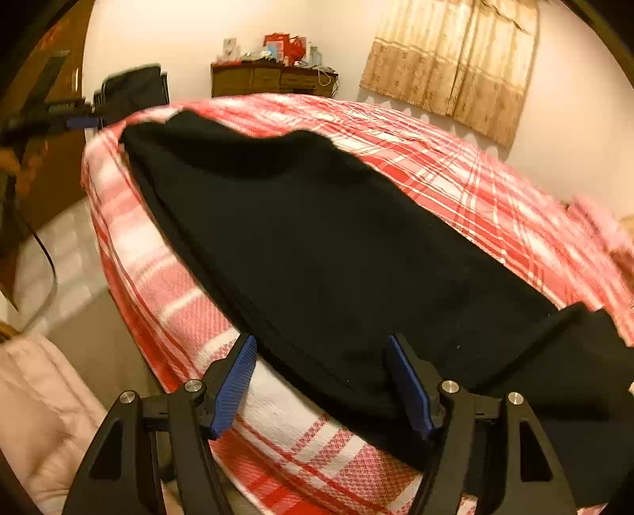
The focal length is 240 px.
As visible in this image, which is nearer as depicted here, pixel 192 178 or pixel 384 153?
pixel 192 178

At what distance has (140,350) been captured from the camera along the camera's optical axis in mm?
144

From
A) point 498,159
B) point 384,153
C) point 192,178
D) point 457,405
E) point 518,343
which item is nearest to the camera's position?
point 457,405

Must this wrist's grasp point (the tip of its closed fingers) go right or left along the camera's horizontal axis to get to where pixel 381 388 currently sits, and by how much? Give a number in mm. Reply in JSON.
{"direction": "right", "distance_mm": 28}

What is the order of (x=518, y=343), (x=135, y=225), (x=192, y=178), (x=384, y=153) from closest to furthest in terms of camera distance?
(x=518, y=343), (x=135, y=225), (x=192, y=178), (x=384, y=153)

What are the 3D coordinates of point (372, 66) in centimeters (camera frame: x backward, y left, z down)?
(-166.1, -51.9, -196.1)

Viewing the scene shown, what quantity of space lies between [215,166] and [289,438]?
219 mm

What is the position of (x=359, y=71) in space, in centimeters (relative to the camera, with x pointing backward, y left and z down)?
(-180.4, -41.4, -200.4)

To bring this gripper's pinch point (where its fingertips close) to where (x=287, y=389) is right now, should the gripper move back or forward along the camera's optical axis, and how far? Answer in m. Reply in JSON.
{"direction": "back", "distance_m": 0.026}

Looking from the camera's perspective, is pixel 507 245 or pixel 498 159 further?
pixel 498 159

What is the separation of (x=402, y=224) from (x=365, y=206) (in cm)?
3.0

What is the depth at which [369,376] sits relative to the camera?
105mm

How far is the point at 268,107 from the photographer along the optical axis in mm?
435

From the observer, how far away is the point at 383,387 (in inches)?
3.98

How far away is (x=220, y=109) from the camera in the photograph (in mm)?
374

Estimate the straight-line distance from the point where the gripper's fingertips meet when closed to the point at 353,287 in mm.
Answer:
34

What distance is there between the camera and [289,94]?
0.596 m

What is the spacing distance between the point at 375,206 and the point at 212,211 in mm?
119

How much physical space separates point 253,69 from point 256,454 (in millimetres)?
2019

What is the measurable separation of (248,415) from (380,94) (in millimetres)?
2586

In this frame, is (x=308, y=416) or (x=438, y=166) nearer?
(x=308, y=416)

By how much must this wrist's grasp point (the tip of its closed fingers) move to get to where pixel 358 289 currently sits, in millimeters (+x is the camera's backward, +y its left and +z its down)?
(-5, -21, -27)

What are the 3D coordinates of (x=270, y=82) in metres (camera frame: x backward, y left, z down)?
(-1.455, 0.377, -1.482)

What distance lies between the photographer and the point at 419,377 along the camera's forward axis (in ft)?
0.258

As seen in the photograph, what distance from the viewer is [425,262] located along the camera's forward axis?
0.148m

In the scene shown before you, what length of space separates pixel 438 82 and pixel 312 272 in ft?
7.573

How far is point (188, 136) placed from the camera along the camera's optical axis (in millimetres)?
201
